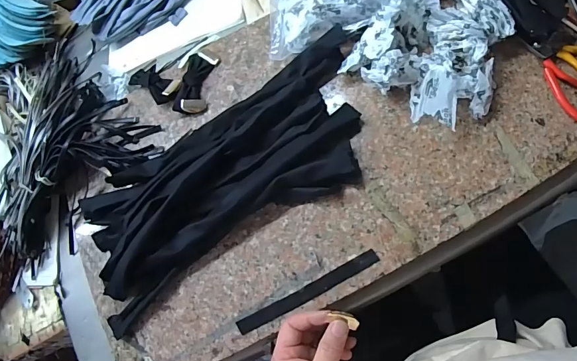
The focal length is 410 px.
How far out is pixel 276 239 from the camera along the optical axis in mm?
404

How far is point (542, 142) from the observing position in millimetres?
364

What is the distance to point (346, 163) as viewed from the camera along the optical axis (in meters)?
0.388

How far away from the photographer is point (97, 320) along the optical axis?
0.430 meters

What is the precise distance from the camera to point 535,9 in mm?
359

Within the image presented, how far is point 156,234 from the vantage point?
1.286ft

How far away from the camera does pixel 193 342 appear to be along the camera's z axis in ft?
1.300

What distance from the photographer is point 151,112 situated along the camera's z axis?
484 mm
